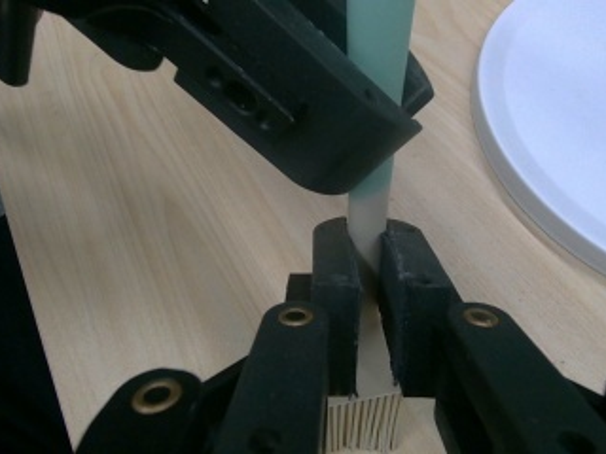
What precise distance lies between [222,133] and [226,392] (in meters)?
0.162

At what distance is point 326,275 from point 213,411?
0.093 feet

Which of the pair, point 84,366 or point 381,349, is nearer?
point 381,349

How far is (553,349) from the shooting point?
14.6 cm

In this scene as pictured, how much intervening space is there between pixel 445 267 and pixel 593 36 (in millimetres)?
150

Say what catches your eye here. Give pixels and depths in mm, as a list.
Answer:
- bristles [362, 420]: 95 mm

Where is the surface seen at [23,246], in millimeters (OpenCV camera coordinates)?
(-124, 9, 190)

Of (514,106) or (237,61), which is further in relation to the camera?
(514,106)

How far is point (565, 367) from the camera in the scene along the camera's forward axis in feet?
0.467

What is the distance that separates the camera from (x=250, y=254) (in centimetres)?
17.6

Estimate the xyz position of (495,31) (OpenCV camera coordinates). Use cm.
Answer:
(10.0, -10.2, 20.8)

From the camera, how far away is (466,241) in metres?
0.168

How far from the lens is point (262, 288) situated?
169 millimetres

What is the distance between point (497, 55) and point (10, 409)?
316 millimetres

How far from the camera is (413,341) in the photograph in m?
0.071

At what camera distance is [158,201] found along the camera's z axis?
19.3cm

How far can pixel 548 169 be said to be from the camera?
6.64 inches

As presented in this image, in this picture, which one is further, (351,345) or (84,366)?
(84,366)
